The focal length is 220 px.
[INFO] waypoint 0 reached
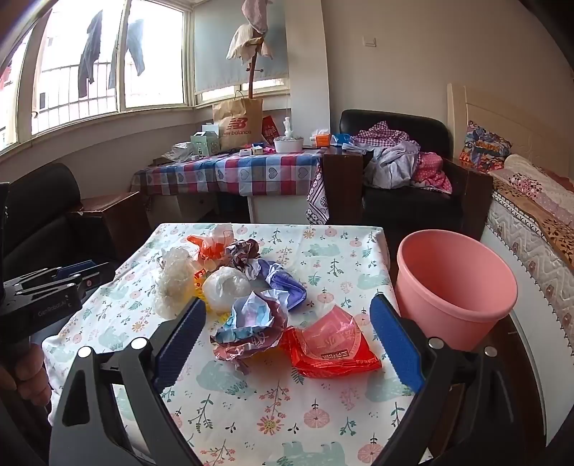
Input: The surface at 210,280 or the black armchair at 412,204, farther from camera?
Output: black armchair at 412,204
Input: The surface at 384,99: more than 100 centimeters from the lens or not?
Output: yes
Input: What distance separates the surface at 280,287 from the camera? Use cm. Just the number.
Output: 29.4
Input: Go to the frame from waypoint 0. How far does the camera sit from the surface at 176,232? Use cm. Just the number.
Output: 47.6
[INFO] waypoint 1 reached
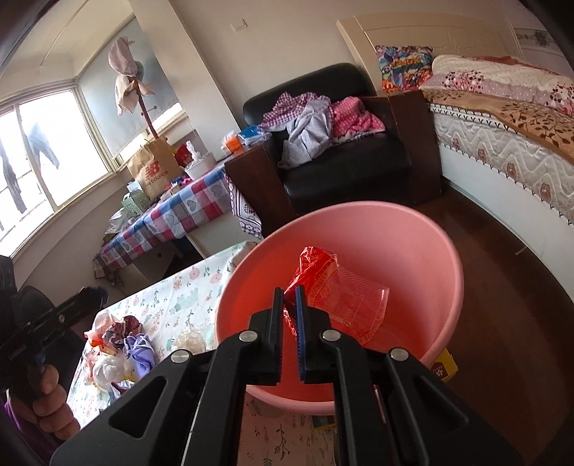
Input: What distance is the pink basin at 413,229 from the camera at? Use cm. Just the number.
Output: 19.3
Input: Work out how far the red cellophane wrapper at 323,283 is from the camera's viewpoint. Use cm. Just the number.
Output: 13.9
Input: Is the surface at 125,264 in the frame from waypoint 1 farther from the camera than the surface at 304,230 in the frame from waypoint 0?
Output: yes
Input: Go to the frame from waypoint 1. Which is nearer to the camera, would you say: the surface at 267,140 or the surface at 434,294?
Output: surface at 434,294
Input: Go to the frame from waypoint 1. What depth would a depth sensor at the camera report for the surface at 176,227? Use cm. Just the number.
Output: 102.2
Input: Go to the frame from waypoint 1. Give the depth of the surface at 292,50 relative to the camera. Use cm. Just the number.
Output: 108.6
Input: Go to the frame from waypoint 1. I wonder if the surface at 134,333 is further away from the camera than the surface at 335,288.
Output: yes
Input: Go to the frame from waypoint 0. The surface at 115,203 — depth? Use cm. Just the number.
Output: 56.6
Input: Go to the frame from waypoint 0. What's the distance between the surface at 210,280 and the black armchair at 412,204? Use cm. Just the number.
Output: 97.0
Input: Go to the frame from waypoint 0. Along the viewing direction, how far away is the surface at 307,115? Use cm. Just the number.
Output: 139.5
